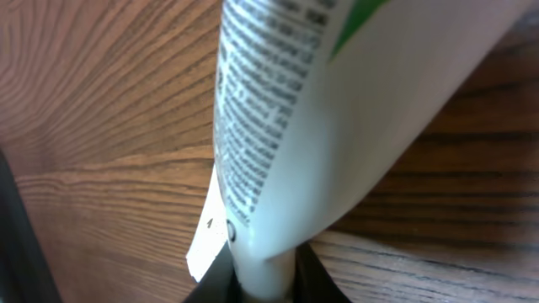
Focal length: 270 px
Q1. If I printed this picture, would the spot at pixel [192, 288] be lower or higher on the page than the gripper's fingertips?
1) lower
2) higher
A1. 1

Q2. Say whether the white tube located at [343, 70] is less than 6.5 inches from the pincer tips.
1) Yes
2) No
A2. 1

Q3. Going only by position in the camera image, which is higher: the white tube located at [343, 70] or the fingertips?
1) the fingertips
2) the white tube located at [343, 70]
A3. 2

